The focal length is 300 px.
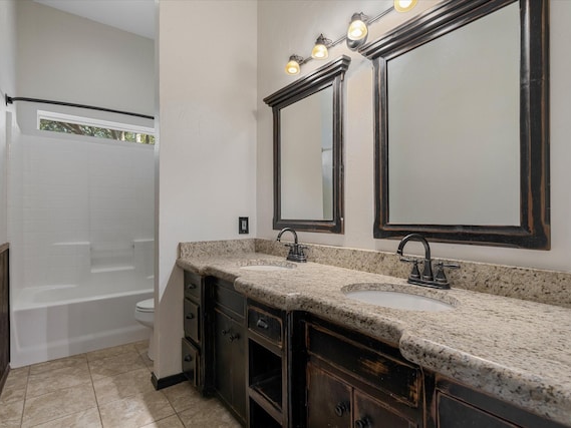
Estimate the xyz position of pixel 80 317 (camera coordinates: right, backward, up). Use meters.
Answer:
(-1.67, -2.38, -0.84)

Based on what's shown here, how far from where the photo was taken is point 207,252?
2076 mm

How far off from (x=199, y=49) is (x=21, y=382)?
256 cm

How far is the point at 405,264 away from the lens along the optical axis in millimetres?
1306

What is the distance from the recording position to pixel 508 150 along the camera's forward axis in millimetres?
1037

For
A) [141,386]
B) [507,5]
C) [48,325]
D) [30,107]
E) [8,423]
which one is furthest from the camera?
[30,107]

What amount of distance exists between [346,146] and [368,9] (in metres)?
0.68

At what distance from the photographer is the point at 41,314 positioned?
2.24m

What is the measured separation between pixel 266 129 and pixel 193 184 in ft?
2.27

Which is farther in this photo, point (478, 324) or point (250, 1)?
point (250, 1)

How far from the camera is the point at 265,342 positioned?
123 cm

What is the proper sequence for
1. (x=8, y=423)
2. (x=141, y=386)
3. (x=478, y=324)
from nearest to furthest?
(x=478, y=324) < (x=8, y=423) < (x=141, y=386)

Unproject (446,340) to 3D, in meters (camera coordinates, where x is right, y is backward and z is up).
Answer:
(0.35, -0.65, -0.27)

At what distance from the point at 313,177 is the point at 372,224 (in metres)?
0.53

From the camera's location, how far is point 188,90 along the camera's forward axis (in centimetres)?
203

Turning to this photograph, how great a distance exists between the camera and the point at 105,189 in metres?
3.12

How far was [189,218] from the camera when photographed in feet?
6.67

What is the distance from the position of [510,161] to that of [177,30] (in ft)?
6.83

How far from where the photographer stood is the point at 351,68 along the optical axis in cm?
159

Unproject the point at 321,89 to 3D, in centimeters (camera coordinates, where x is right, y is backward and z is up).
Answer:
(22, -178, 75)

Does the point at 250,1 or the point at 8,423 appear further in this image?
the point at 250,1

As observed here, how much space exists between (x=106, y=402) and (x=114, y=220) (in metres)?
1.95
